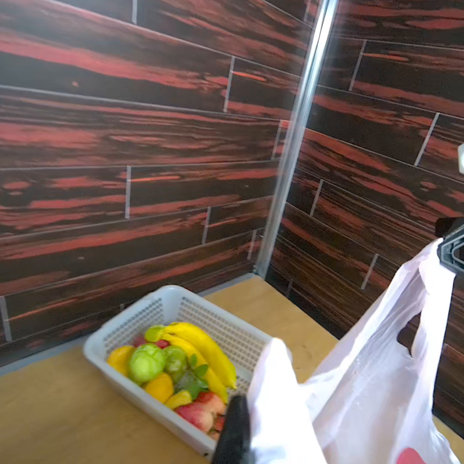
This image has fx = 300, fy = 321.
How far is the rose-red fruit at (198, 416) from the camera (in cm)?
50.6
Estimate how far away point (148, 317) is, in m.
0.715
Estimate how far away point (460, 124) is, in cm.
63.1
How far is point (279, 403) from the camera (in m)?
0.083
